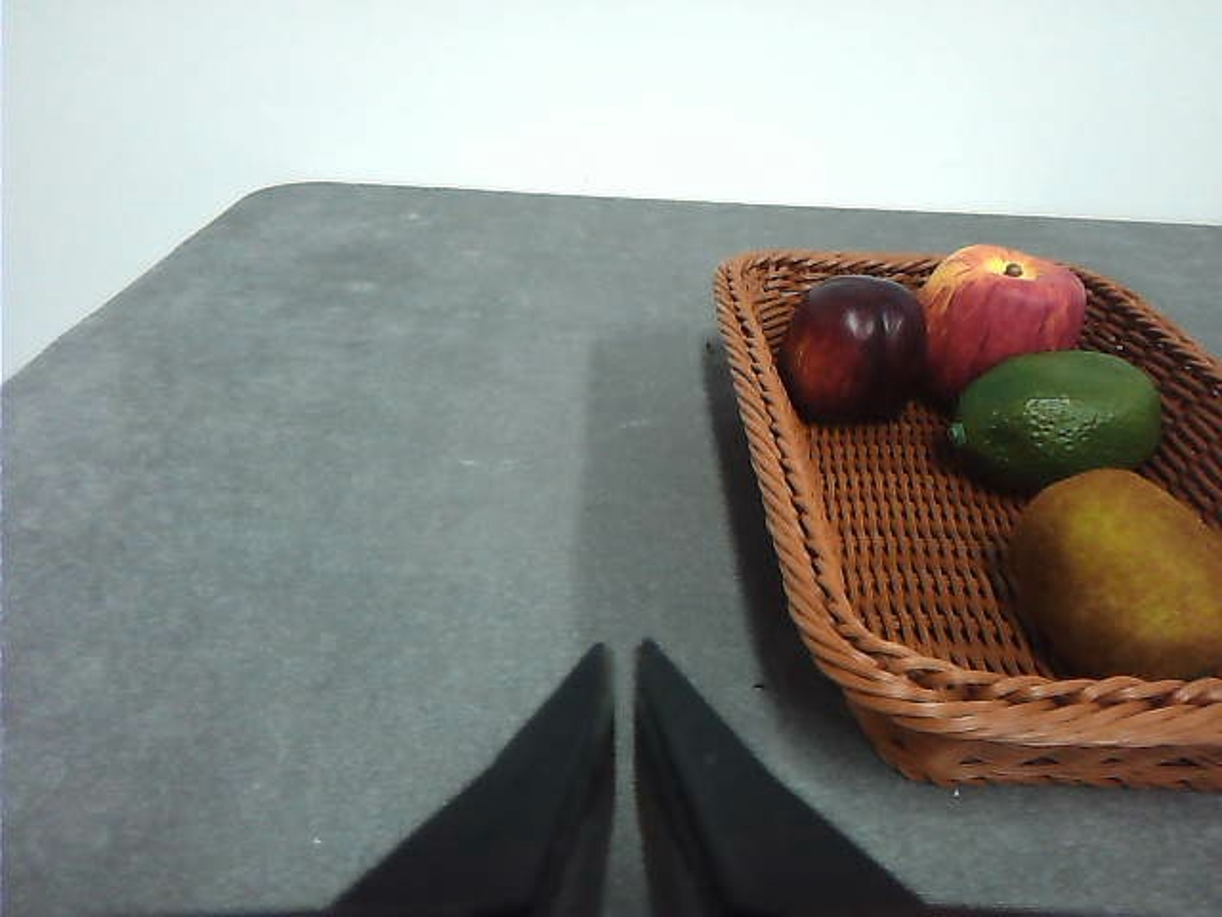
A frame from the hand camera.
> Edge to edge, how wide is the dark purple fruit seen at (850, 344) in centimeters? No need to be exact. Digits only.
6
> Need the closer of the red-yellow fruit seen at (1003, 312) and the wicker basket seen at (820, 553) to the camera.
wicker basket
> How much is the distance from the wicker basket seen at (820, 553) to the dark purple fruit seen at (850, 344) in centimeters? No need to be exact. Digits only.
16
